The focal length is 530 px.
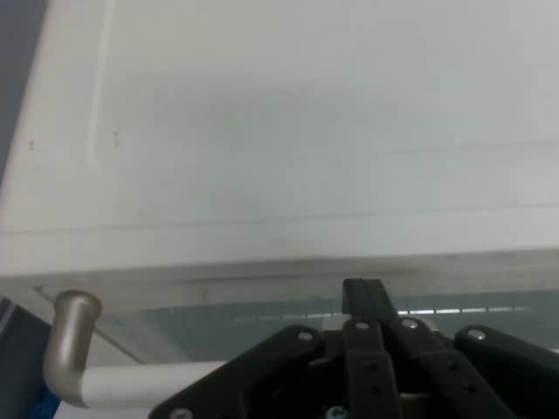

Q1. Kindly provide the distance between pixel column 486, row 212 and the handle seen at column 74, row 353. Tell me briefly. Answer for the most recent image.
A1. Just about 0.201 m.

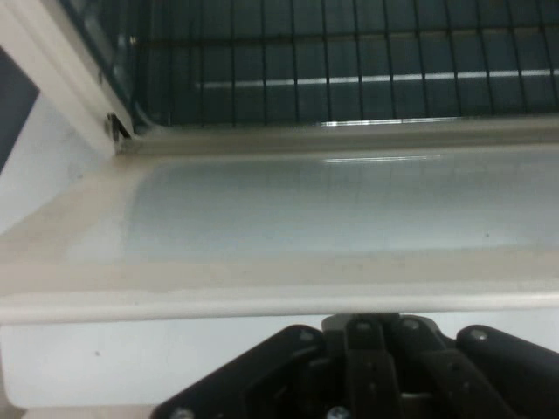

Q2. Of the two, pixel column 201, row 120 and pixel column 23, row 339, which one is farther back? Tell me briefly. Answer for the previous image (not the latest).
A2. Probably pixel column 23, row 339.

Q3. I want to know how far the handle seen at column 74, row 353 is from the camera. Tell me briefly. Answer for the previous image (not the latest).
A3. Approximately 0.245 m.

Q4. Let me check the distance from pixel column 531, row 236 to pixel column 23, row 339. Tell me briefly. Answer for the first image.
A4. roughly 0.680 m

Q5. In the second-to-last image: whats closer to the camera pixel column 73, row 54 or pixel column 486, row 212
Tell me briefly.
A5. The closer one is pixel column 486, row 212.

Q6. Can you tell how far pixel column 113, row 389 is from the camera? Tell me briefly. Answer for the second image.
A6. Its depth is about 0.383 m.

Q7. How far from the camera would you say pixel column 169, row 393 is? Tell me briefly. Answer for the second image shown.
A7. 0.381 m from the camera.

